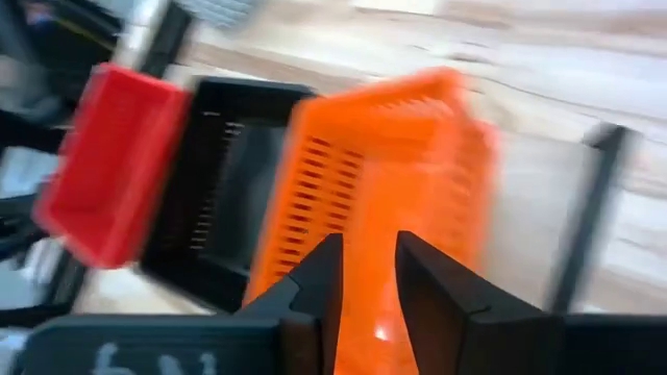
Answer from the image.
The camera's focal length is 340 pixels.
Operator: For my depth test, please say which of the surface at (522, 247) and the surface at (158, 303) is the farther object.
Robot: surface at (158, 303)
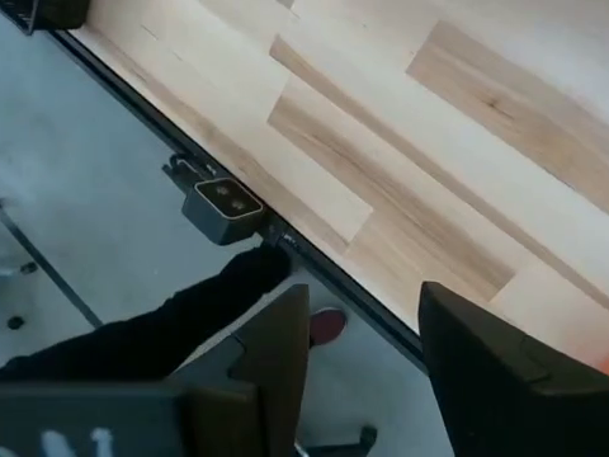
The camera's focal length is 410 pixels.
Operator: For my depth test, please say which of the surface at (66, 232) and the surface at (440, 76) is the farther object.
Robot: surface at (66, 232)
